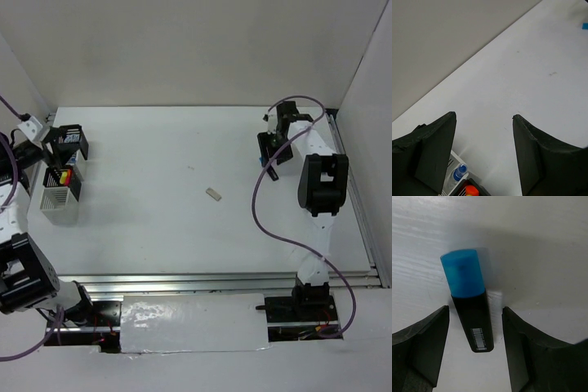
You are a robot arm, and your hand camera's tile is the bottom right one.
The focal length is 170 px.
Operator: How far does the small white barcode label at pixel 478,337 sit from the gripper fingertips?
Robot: approx. 2.6 cm
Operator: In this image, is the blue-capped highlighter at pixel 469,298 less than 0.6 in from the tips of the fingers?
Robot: no
